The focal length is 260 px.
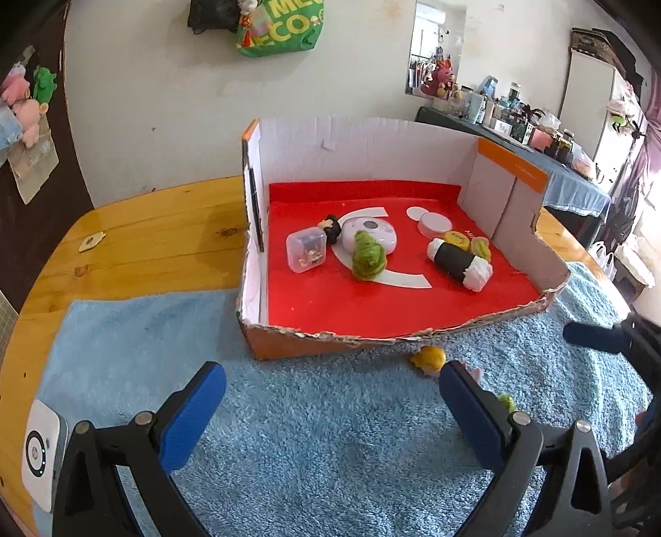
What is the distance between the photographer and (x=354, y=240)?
0.728 ft

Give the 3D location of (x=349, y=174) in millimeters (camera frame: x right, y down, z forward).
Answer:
(23, -112, 296)

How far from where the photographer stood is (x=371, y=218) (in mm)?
245

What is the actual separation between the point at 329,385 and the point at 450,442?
0.285ft

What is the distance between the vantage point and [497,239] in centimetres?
27.3

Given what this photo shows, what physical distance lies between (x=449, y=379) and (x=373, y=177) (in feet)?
0.857

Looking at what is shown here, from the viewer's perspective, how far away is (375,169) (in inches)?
11.65

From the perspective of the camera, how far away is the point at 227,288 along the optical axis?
212mm

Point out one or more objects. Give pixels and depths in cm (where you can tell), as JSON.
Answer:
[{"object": "green yarn ball", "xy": [367, 260], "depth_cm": 19.8}, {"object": "round wooden table", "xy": [154, 241], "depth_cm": 26.2}, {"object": "blue towel", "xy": [315, 440], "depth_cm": 12.4}, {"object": "cardboard box", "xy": [374, 135], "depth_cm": 27.0}, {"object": "cluttered side table", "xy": [522, 127], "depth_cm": 90.3}, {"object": "clear case", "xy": [306, 250]}]

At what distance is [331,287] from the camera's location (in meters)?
0.208

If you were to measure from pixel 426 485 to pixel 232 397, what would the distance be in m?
0.131

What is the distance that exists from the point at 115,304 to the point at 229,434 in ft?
0.559

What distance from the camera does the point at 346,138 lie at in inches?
10.55

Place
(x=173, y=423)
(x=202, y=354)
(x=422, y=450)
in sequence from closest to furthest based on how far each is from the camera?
1. (x=173, y=423)
2. (x=422, y=450)
3. (x=202, y=354)

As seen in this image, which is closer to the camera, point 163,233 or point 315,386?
point 315,386

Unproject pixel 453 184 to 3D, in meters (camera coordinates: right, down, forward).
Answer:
(0.168, -0.118, 0.318)

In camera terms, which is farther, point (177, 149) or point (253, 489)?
point (177, 149)

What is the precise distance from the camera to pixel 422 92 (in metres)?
1.064
